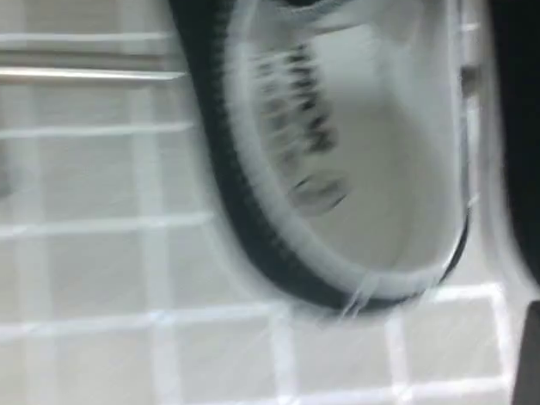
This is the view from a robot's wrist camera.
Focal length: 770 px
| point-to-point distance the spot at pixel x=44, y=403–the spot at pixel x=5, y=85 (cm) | 13.3 |
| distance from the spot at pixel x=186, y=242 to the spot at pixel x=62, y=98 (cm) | 8.1 |
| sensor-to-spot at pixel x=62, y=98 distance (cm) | 33.1 |
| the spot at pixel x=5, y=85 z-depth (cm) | 32.8 |
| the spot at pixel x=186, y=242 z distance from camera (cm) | 33.2 |
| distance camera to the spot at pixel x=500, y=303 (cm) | 34.5 |
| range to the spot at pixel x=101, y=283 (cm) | 32.7 |
